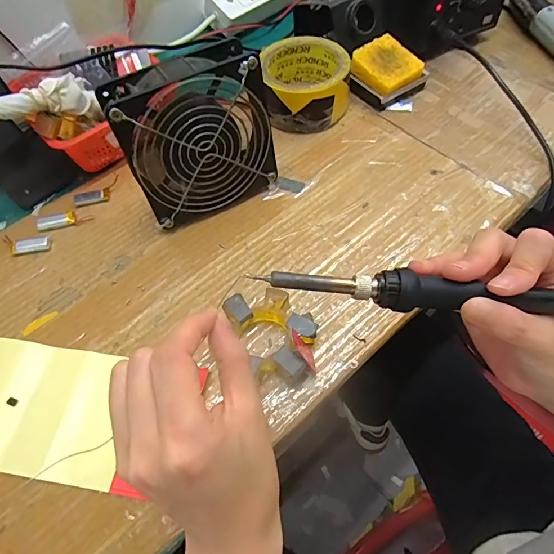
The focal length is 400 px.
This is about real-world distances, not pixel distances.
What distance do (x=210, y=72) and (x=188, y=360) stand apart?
218 millimetres

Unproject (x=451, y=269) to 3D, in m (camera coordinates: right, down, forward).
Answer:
(0.087, -0.004, 0.198)

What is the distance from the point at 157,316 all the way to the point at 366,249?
184 mm

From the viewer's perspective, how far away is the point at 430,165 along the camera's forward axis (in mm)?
391

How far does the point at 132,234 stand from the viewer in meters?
0.37

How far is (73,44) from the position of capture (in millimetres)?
431

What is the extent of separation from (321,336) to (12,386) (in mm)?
234

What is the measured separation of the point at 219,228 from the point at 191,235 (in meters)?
0.03

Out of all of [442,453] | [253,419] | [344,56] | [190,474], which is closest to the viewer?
[190,474]

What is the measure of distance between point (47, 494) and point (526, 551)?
37.2 centimetres

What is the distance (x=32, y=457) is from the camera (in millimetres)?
273

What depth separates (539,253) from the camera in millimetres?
198

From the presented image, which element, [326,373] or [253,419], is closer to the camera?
[253,419]

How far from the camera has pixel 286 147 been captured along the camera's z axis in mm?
416

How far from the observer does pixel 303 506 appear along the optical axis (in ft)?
3.18

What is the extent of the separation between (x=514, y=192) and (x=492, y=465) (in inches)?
12.59

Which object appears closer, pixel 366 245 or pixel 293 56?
pixel 366 245

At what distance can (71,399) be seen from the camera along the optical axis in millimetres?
296

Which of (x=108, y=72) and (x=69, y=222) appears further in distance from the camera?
(x=108, y=72)

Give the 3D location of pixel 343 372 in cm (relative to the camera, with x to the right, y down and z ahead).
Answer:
(4.9, 7.0, 29.3)

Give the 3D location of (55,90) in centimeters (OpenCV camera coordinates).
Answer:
(-19.8, -16.6, 35.8)

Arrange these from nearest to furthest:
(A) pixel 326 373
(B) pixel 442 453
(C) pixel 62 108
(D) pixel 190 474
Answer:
1. (D) pixel 190 474
2. (A) pixel 326 373
3. (C) pixel 62 108
4. (B) pixel 442 453

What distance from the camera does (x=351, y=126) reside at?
42.7cm
